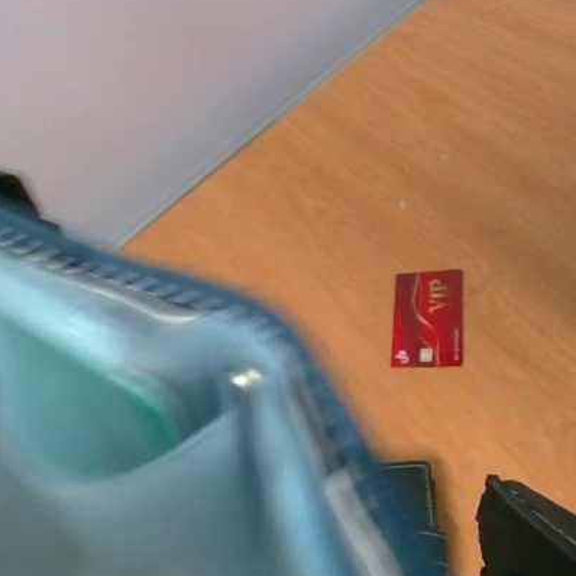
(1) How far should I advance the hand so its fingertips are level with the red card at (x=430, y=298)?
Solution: 0.34 m.
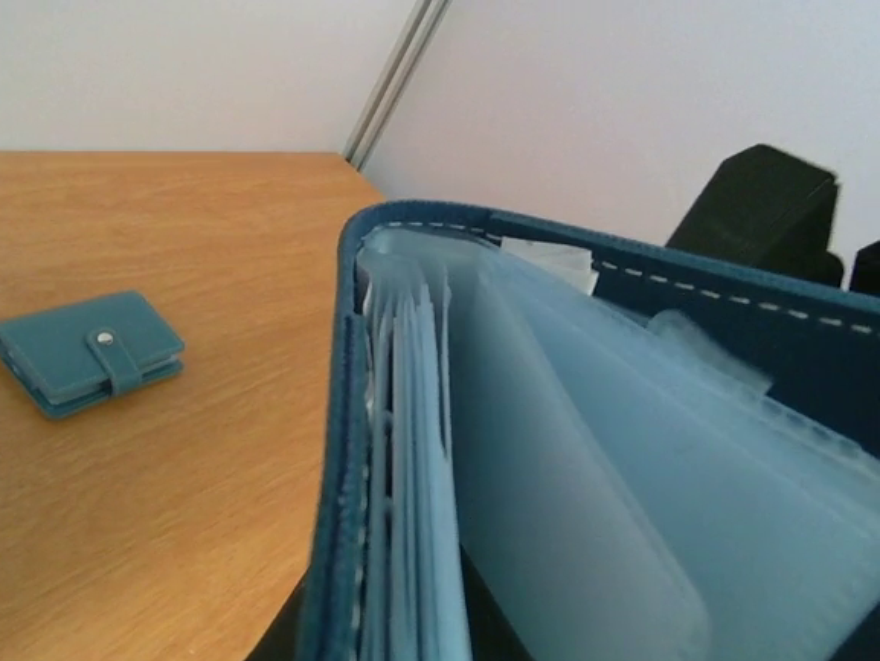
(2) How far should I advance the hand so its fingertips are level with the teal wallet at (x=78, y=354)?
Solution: 0.27 m.
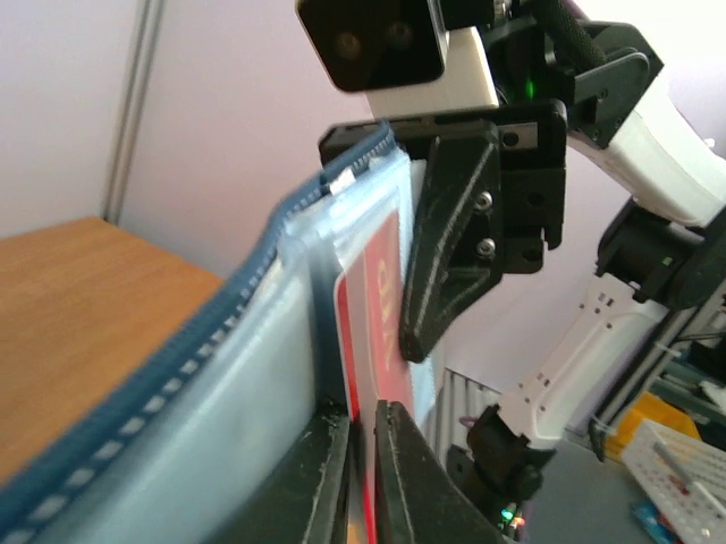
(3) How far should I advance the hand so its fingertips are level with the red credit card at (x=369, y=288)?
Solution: 0.02 m.
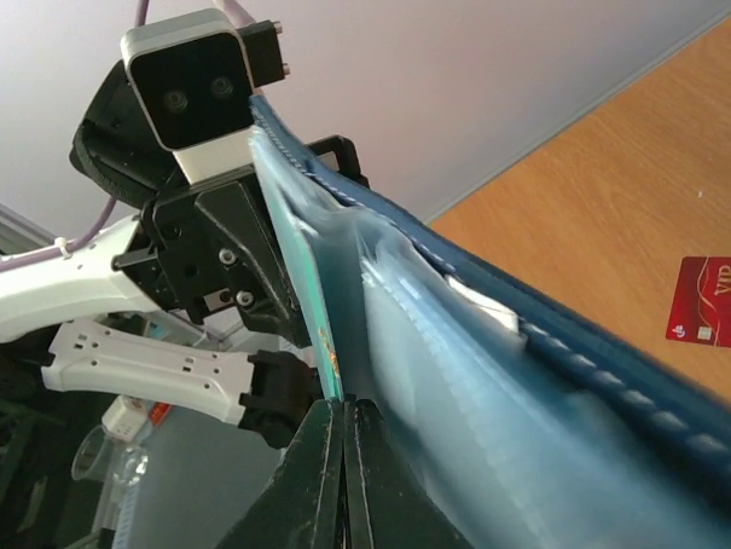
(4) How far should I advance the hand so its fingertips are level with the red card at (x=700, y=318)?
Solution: 0.26 m.
